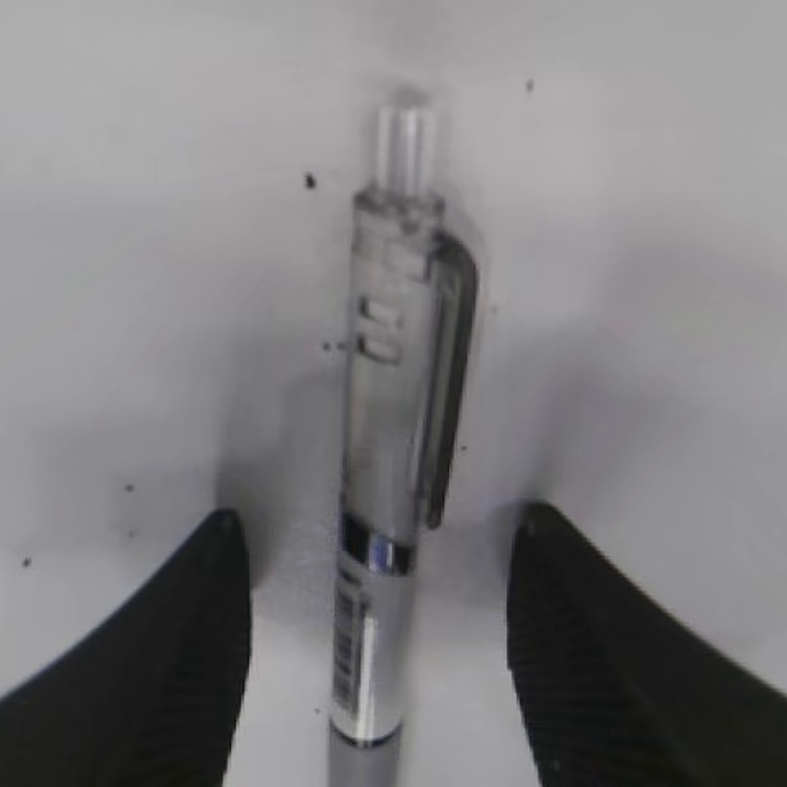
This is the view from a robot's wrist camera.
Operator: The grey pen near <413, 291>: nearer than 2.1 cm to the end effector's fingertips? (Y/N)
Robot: N.
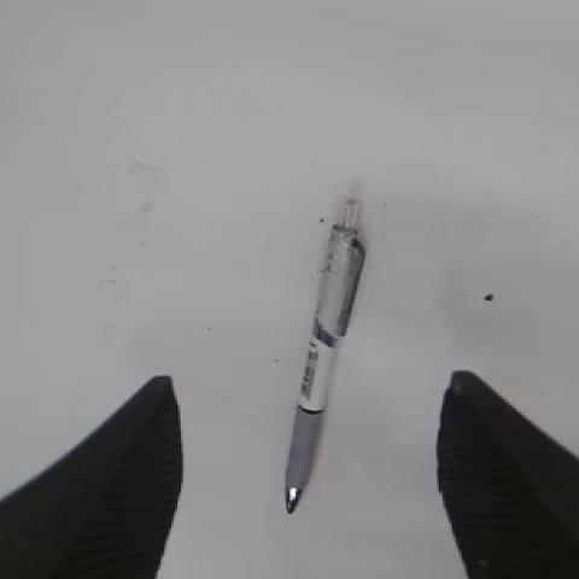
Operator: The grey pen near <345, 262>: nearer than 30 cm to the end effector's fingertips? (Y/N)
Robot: Y.
